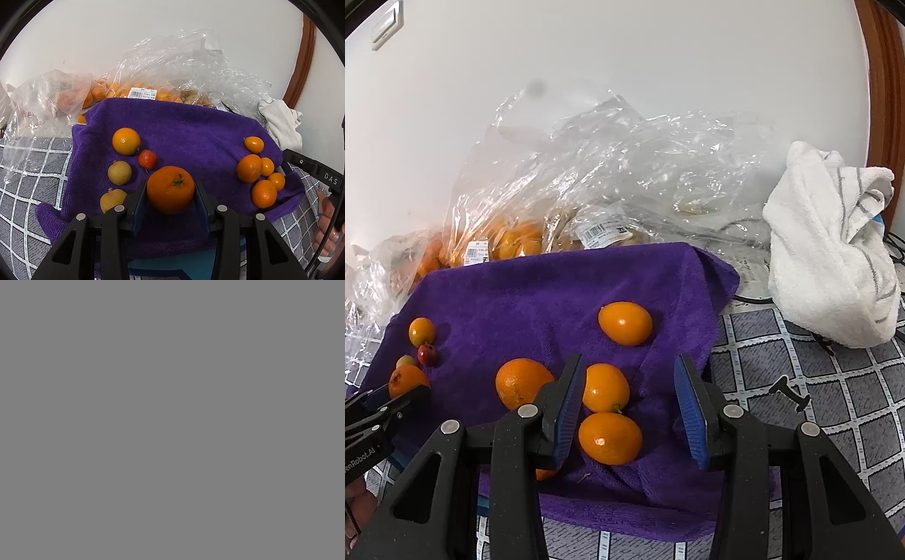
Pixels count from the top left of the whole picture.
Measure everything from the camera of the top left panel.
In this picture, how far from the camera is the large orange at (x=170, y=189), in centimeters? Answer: 9.4 cm
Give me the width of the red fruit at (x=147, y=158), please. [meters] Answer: 0.022 m
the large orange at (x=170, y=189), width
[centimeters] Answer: 4.0 cm
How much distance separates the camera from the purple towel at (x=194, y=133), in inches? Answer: 8.8 in
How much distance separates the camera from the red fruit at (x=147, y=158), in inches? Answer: 5.5 in
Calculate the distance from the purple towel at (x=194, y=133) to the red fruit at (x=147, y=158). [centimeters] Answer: 11.1 cm
